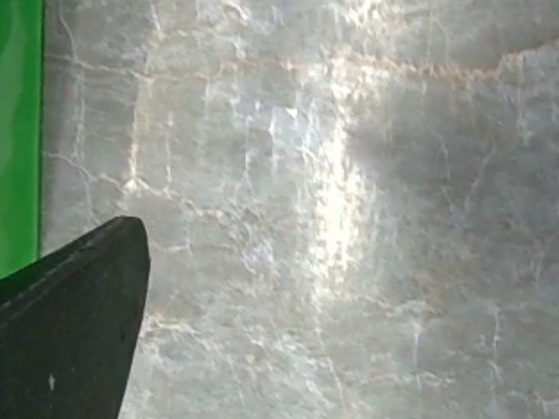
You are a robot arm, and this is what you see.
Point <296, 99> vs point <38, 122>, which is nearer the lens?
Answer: Point <296, 99>.
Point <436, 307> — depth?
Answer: Roughly 190 mm.
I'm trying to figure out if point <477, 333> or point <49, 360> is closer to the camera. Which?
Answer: Point <49, 360>.
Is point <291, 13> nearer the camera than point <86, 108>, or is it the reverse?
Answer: Point <291, 13>.
